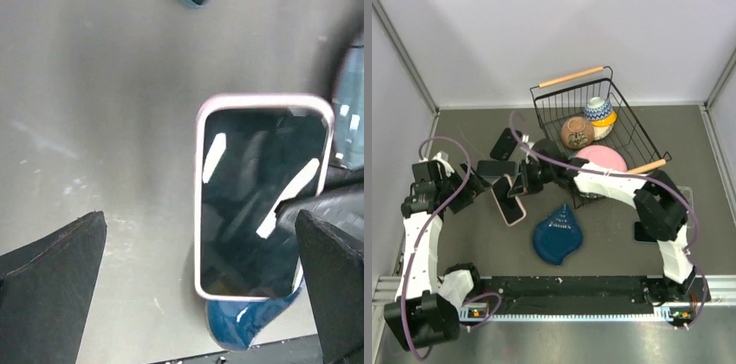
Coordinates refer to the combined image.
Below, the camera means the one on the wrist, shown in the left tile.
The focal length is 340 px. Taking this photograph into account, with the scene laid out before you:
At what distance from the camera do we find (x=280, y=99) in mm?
181

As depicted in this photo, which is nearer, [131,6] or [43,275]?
[43,275]

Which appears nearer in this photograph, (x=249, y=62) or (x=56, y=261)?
(x=56, y=261)

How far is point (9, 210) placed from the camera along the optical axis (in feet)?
0.85

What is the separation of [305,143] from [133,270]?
21.0cm

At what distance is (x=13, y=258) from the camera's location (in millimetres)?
95

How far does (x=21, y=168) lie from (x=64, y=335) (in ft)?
0.58

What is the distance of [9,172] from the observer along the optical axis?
0.25m

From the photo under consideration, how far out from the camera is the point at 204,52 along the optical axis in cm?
30.9

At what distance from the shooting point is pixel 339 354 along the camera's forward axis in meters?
0.10

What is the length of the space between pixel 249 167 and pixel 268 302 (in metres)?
0.27

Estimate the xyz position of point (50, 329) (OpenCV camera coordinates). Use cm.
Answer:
(-3.8, 4.2, 9.9)

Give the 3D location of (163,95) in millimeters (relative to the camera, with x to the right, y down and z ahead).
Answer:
(-16, -76, 299)

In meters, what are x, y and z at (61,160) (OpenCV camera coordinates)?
(-0.094, -0.017, 0.269)

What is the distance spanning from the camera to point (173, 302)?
1.201ft

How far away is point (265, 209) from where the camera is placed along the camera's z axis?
8.28 inches

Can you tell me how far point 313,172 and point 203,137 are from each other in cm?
7.0

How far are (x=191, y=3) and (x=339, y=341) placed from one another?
0.28m

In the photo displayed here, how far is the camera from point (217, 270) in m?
0.23

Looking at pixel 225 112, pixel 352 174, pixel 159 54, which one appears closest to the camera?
pixel 225 112

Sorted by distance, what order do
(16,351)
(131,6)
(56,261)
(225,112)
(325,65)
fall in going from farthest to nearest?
(325,65) > (131,6) > (225,112) > (56,261) > (16,351)

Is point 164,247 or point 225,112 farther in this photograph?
point 164,247

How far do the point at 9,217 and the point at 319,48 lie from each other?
1.202 feet
